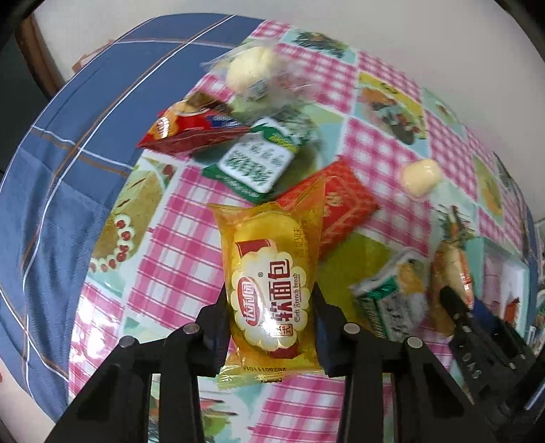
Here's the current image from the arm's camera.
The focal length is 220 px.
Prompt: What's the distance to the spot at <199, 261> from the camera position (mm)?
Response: About 146 millimeters.

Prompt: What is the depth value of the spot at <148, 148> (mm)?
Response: About 122 millimeters.

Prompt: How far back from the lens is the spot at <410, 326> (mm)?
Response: About 129 millimeters.

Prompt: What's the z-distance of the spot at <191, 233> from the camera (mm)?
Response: About 151 millimeters.

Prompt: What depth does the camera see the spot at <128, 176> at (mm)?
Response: About 156 millimeters.

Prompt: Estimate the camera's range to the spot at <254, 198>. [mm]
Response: About 152 millimeters.

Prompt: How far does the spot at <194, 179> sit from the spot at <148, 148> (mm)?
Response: About 49 millimeters.

